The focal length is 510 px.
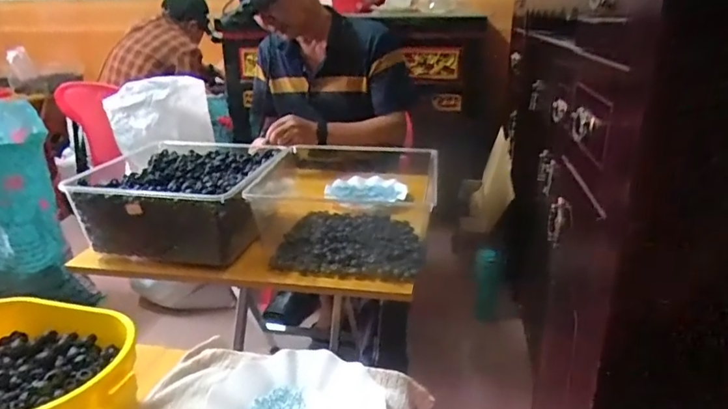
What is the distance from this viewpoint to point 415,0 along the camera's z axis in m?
2.205

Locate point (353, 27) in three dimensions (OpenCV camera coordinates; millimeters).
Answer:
(-31, -513, 1487)

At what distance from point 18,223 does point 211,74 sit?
1.310 m

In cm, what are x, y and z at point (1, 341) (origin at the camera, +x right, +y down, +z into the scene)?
(-40.1, 15.2, 56.7)

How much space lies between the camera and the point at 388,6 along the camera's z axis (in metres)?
2.162

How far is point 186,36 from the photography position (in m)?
2.230

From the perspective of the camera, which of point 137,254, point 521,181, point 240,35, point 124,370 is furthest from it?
point 240,35

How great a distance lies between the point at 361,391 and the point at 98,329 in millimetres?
292

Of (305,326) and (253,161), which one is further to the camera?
(305,326)

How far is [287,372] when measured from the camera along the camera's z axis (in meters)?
0.586

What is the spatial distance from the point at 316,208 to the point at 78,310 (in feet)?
1.823

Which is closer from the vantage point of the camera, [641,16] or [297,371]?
[297,371]

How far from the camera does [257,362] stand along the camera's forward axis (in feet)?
1.992

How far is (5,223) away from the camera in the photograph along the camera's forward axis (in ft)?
4.625

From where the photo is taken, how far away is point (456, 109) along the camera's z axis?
1.907 m

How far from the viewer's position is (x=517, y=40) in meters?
1.688

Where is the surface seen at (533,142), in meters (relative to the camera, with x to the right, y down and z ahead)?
(0.503, -0.182, 1.518)

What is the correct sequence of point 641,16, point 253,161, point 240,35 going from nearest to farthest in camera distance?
point 641,16 < point 253,161 < point 240,35

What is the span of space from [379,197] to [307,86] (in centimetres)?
53.5

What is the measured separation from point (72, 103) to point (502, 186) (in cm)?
169.1

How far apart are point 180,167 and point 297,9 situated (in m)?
0.612

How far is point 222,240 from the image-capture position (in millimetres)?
835

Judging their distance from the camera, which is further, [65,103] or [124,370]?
[65,103]
